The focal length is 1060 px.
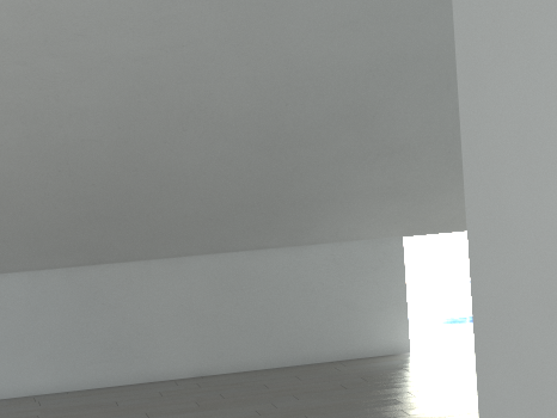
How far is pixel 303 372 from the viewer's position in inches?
313

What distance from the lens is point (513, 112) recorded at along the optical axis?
3.30 meters

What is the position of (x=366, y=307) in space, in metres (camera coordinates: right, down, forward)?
(0.67, 0.76, 8.31)

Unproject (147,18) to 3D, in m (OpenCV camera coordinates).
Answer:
(-0.70, -1.02, 5.61)

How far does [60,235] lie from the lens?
724cm

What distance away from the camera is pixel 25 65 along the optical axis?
18.7 feet

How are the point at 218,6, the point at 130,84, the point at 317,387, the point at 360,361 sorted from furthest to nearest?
the point at 360,361, the point at 317,387, the point at 130,84, the point at 218,6

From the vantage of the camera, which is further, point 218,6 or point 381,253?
point 381,253

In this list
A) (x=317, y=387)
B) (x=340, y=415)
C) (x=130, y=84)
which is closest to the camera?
(x=130, y=84)

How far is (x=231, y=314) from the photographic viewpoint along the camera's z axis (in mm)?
8000

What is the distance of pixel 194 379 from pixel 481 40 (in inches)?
195

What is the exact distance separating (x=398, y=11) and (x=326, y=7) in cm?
44

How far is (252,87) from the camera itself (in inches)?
250

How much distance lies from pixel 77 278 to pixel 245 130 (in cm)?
187

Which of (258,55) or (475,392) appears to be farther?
(475,392)

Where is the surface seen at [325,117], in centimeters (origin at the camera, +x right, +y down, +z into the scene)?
(29, -58, 678)

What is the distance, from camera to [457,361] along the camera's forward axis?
8.06 meters

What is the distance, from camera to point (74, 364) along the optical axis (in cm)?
768

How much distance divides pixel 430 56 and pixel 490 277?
3184 mm

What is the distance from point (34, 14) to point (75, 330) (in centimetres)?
298

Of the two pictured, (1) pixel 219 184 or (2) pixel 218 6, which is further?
(1) pixel 219 184

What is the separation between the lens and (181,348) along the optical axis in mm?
7907

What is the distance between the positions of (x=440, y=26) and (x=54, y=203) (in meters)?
2.69
